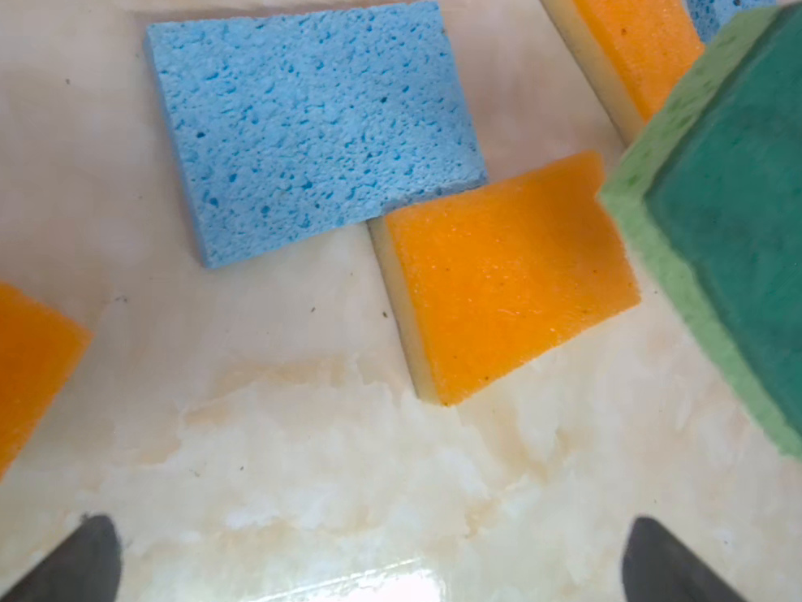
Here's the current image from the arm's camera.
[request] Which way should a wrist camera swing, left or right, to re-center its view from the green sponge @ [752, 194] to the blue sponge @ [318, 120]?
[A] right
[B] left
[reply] B
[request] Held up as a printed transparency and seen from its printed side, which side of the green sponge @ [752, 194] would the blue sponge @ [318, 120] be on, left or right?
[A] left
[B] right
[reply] A
